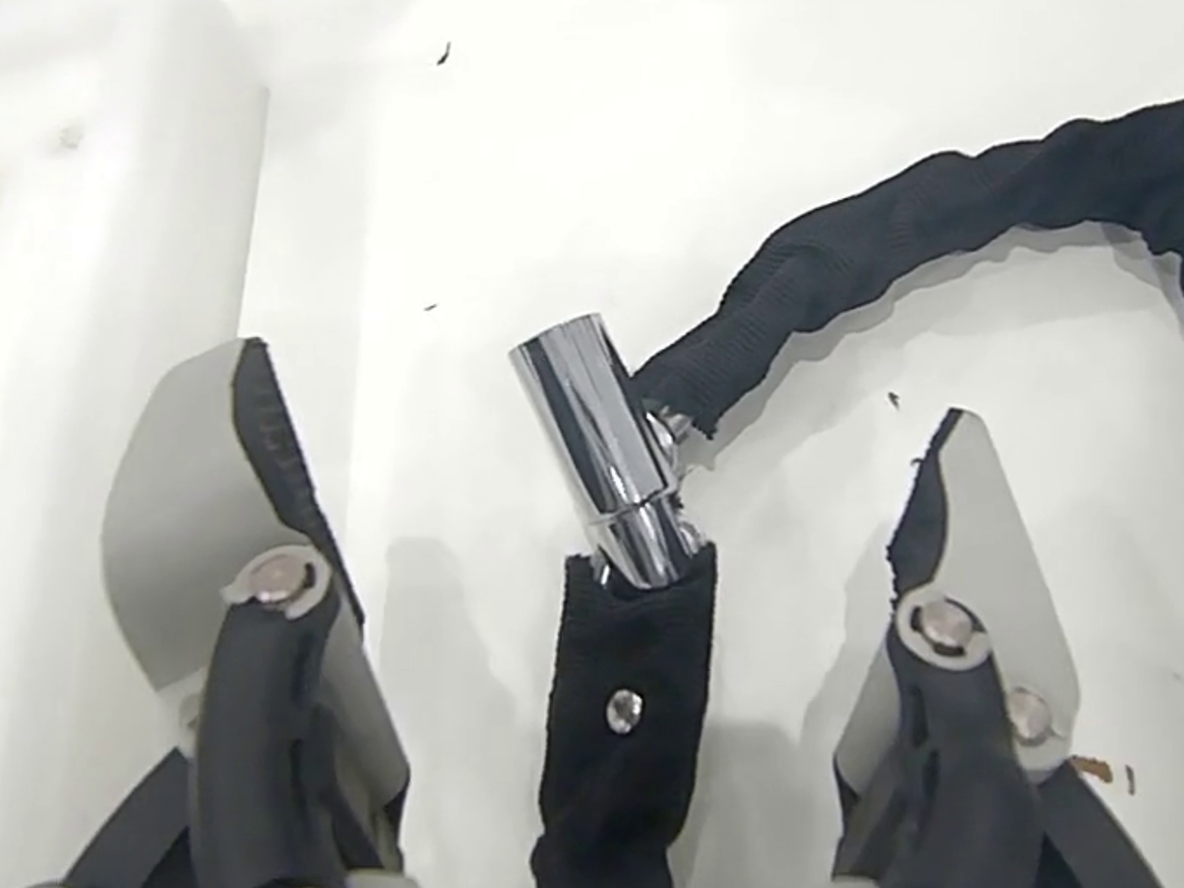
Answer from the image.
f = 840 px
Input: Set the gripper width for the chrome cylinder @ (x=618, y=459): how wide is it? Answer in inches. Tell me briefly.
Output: The real width of the chrome cylinder @ (x=618, y=459) is roughly 0.8 in.
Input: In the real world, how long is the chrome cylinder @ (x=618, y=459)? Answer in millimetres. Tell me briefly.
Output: Tip to tip, the chrome cylinder @ (x=618, y=459) measures about 49 mm.
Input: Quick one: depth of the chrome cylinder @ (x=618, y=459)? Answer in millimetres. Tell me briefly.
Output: Relative to the camera, the chrome cylinder @ (x=618, y=459) sits at a depth of 143 mm.
